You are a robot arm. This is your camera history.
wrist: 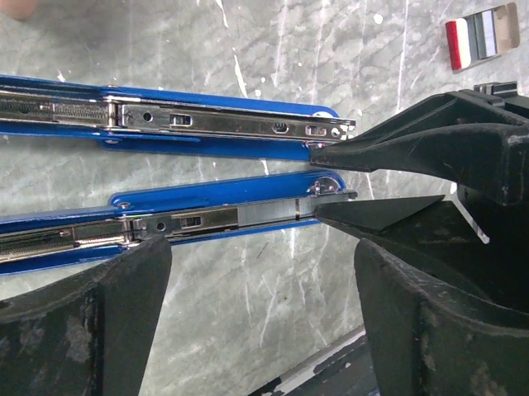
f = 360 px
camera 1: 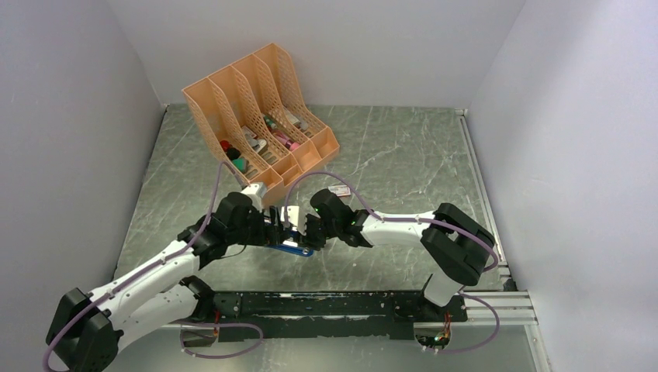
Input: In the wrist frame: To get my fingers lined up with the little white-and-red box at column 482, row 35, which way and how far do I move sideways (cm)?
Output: Right 17.6 cm
